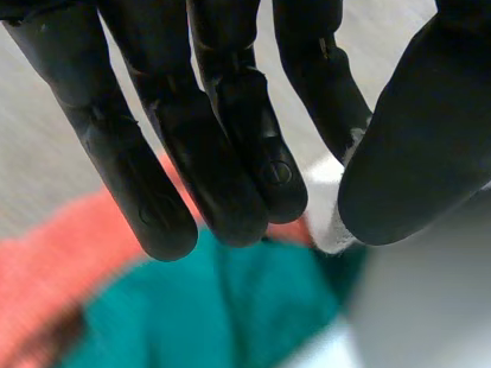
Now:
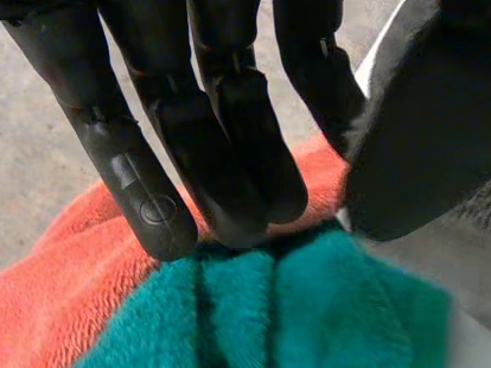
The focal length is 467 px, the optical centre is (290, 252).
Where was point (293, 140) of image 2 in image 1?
hidden
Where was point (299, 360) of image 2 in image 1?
[264, 293]
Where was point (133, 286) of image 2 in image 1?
hidden
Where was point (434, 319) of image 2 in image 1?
[337, 300]
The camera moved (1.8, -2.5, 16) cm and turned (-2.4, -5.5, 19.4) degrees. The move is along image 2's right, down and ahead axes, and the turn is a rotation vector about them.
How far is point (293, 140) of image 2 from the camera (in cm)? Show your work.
Same point in image 1: hidden, so can't triangulate
Estimated depth ~ 55.9 cm
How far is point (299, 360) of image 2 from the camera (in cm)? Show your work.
Same point in image 1: (264, 293)
Lens distortion: small
With the camera's turn undone = (264, 293) rotated by (2.4, 5.5, -19.4) degrees = (320, 272)
Shift in y = 272 - 360 = -88 px
Pixels from centre = 272 - 252 = 20 px
Depth = (focal length * move down - pixels from centre * move ahead) / shift = (467 * (-2.5) - 20 * 16) / (-88) = (-1167.5 - 320) / (-88) = -1487.5 / (-88) = 16.9 cm
